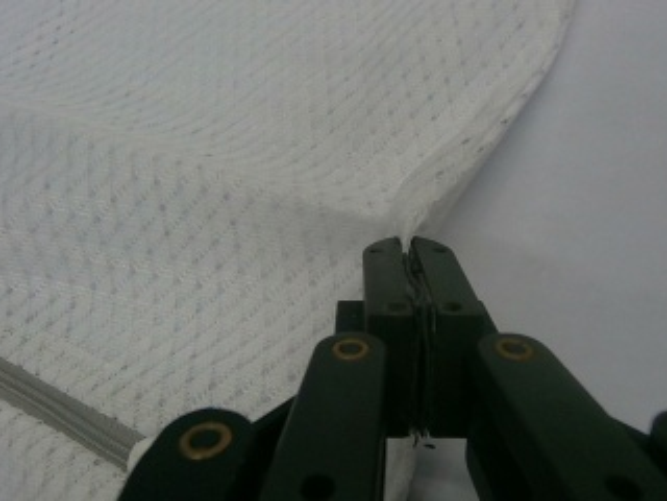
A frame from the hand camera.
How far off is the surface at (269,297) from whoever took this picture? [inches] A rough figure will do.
About 5 in.
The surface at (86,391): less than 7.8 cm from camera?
no
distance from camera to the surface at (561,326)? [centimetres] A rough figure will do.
Roughly 13 cm from the viewpoint.
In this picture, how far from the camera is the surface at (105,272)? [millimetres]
141 mm, roughly.
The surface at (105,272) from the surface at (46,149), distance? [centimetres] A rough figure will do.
Somewhere around 6 cm.
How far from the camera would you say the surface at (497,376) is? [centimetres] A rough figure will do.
Close to 6 cm.
